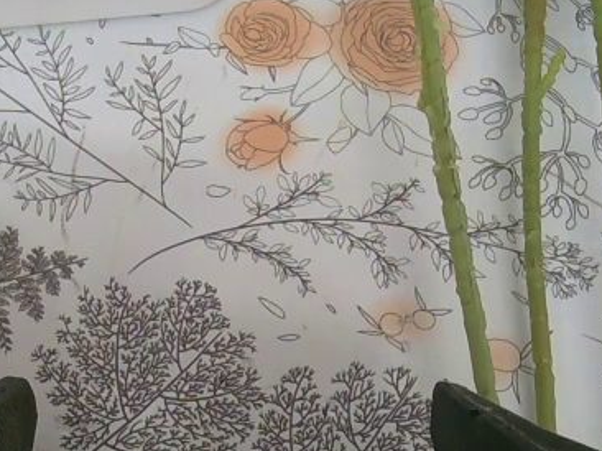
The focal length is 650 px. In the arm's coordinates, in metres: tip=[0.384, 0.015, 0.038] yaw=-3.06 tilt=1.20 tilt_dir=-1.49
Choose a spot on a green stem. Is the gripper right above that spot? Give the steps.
Green stem: at (469, 293)
Going straight down, the gripper lands at: (230, 413)
Offset right in the image: about 0.067 m
Offset up in the image: about 0.033 m
Image right, in the arm's axes = (cos(yaw), sin(yaw)) = (cos(-3.06), sin(-3.06)) = (-0.997, -0.082)
Image up, in the arm's axes = (-sin(yaw), cos(yaw)) = (0.082, -0.997)
Move = offset right * image right + offset up * image up = 0.067 * (-0.997, -0.082) + 0.033 * (0.082, -0.997) = (-0.064, -0.038) m
New position = tip + move = (0.384, 0.015) + (-0.064, -0.038) = (0.320, -0.023) m
Length of the move = sqrt((-0.064)^2 + (-0.038)^2) = 0.074 m
Lined up (within 0.02 m)? 0.074 >= 0.02, so no
